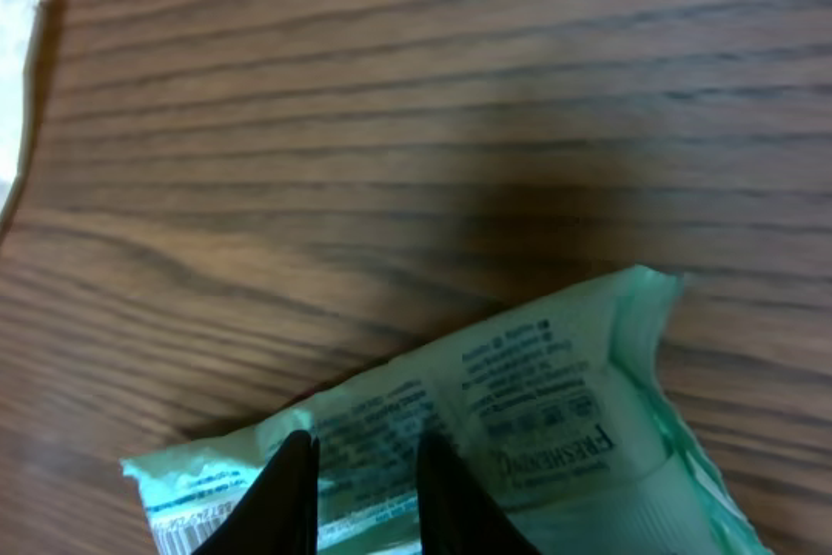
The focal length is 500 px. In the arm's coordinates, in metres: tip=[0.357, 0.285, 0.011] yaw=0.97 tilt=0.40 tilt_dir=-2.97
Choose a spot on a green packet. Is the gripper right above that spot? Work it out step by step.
Green packet: at (533, 386)
Where the gripper would land: (401, 427)
Gap right in the picture: about 0.027 m
Gap up in the picture: about 0.011 m
Picture right, in the arm's axes = (cos(yaw), sin(yaw)) = (cos(0.97), sin(0.97)) = (0.565, 0.825)
Picture up, in the arm's axes = (-sin(yaw), cos(yaw)) = (-0.825, 0.565)
Move = gap right * picture right + gap up * picture up = 0.027 * (0.565, 0.825) + 0.011 * (-0.825, 0.565) = (0.006, 0.028) m
Goal = tip + move = (0.357, 0.285) + (0.006, 0.028) = (0.363, 0.313) m
Distance to move = sqrt(0.006^2 + 0.028^2) = 0.029 m
Lined up (within 0.02 m)? 0.029 >= 0.02, so no
